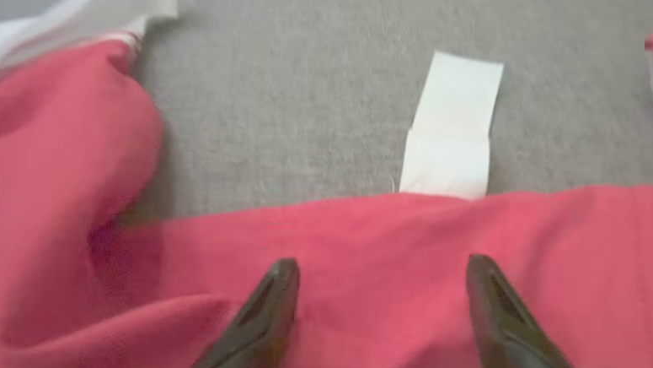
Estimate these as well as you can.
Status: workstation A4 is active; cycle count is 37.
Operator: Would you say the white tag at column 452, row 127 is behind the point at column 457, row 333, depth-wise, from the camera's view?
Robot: Yes.
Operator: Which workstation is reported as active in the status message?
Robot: The active workstation is A4.
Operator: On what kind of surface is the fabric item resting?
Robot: A grey, woven-looking surface
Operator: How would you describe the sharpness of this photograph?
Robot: The image is somewhat soft and blurry, with little fine detail.
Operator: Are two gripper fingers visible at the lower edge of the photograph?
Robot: Yes, two are visible.
